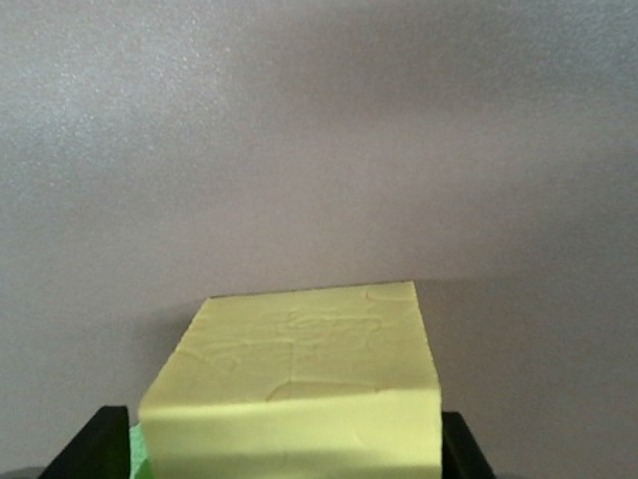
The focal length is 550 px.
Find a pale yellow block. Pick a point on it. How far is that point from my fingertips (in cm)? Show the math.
Where the fingertips would meet: at (281, 441), depth ≈ 16.4 cm
Pale yellow block: at (290, 413), depth ≈ 11.3 cm
Forward = object depth - fingertip depth = 11.3 - 16.4 = -5.1 cm
Right of the fingertips ≈ 0.5 cm
Down from the fingertips ≈ -2.6 cm
Straight-line distance = sqrt(forward^2 + right^2 + down^2) = sqrt((-5.1)^2 + 0.5^2 + (-2.6)^2) = 5.7 cm
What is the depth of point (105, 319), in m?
0.176
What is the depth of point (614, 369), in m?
0.171
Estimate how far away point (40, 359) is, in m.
0.181
